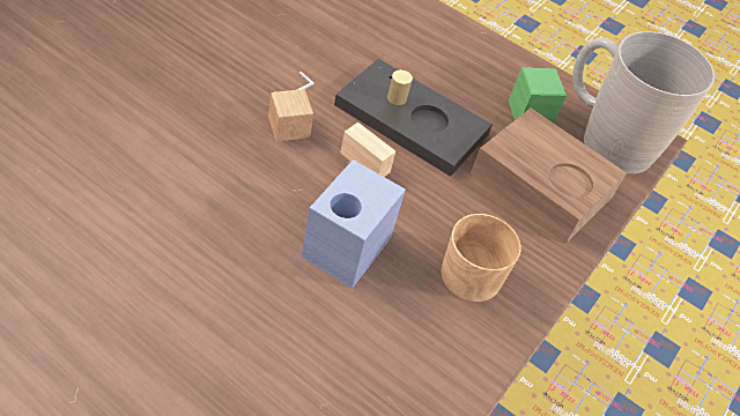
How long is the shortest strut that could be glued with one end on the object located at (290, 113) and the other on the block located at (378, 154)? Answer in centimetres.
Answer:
3 centimetres
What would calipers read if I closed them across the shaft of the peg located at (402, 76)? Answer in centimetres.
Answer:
2 centimetres
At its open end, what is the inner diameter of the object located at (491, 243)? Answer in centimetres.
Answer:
5 centimetres
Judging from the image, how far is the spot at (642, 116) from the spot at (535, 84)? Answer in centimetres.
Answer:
11 centimetres
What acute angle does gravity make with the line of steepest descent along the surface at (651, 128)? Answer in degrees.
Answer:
3 deg
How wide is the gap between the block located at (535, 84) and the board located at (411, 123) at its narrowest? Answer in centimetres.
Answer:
3 centimetres
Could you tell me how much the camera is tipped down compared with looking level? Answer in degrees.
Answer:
50 deg
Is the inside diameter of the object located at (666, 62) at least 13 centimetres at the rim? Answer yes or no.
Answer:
no
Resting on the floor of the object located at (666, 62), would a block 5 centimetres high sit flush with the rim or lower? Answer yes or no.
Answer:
yes
